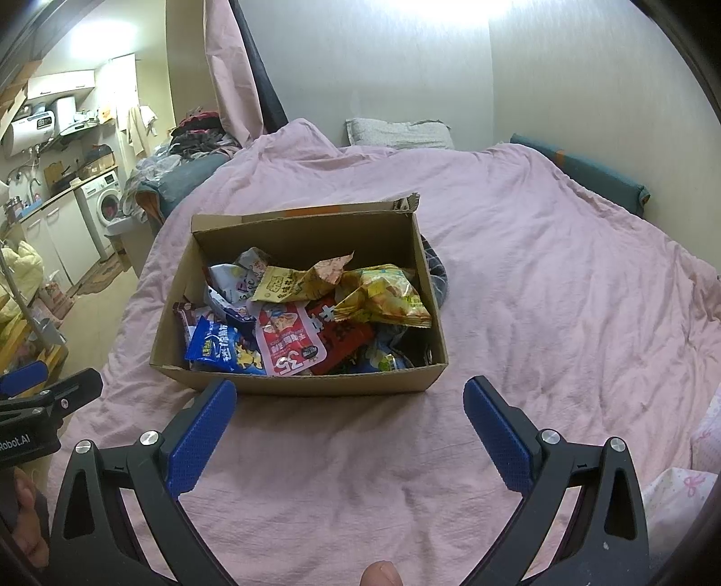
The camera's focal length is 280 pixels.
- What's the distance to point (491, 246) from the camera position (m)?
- around 0.469 meters
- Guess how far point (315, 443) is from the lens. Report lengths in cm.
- around 23.7 centimeters
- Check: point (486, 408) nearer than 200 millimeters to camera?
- yes
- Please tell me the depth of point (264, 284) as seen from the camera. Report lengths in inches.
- around 11.4 inches
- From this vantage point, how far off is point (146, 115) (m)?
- around 1.834 meters
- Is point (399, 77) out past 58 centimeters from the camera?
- yes
